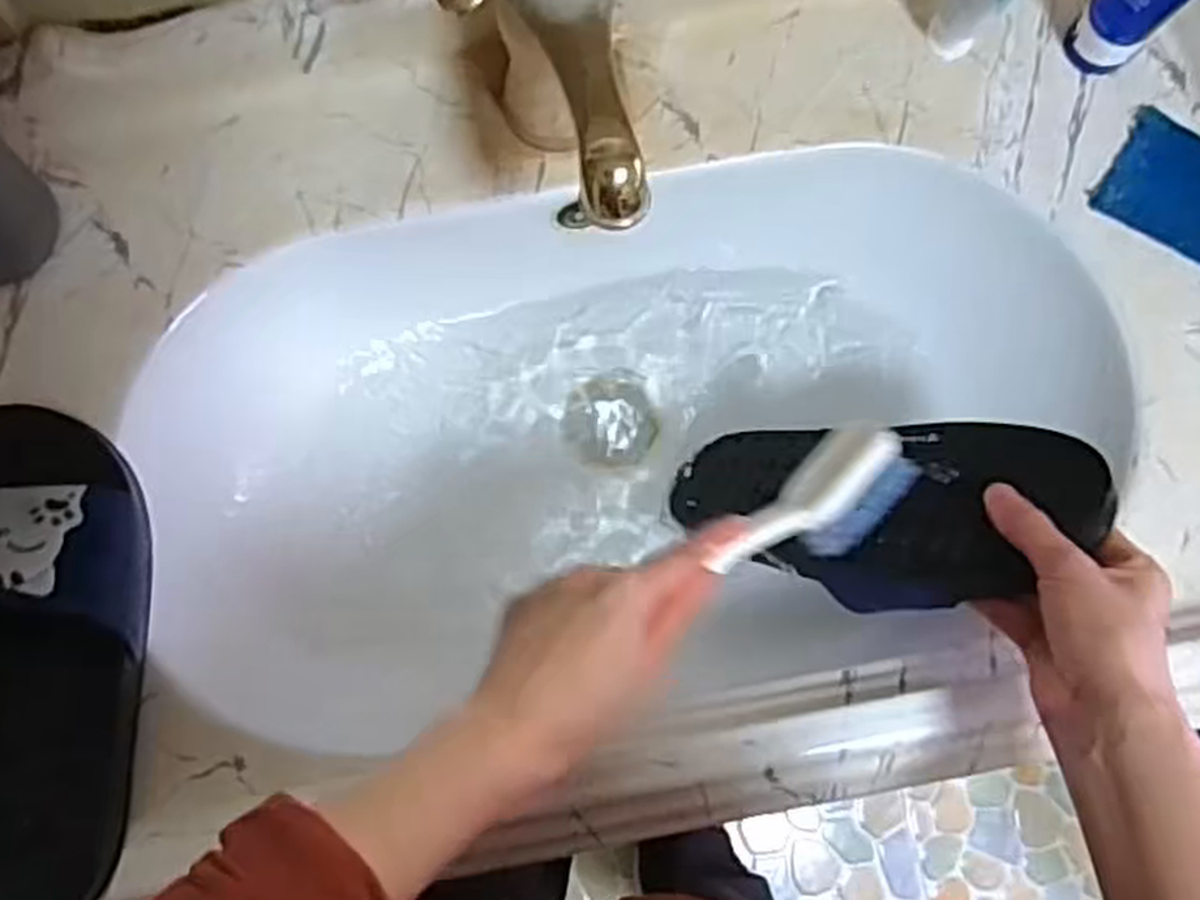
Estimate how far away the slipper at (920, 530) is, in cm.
55.1
